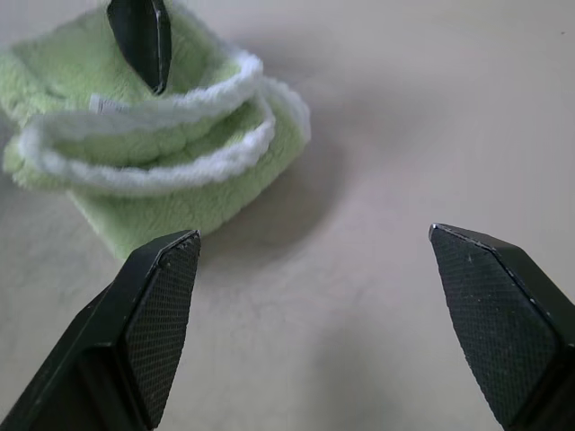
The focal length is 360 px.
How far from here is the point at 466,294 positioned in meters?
0.082

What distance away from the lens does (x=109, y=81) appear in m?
0.199

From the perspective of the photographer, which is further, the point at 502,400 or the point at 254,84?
the point at 254,84

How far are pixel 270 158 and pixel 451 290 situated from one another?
0.366 feet

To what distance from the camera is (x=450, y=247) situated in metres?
0.092

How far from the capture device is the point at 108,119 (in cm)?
13.1

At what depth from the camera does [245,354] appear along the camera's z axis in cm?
14.7

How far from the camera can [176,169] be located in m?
0.147

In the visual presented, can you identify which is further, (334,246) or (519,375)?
(334,246)

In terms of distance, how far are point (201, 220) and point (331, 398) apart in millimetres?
93

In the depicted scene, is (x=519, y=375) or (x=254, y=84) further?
(x=254, y=84)

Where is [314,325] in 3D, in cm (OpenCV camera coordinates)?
(1.3, 4.8, 15.2)

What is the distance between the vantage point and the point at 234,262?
0.552ft

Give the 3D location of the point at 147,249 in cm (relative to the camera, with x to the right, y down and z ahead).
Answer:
(-2.9, 0.8, 7.8)

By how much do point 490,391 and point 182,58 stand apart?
19.0 cm

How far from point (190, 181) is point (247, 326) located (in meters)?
0.066

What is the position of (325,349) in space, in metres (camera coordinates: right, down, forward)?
(0.018, 0.056, 0.146)

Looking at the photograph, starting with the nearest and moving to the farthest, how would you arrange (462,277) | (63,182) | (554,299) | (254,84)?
1. (554,299)
2. (462,277)
3. (63,182)
4. (254,84)

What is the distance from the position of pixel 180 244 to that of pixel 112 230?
0.081 meters

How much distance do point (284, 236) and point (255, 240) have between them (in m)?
0.014

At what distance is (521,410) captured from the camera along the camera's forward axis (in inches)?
2.52

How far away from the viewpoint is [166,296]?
0.074 m

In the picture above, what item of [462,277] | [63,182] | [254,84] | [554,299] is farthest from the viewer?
[254,84]
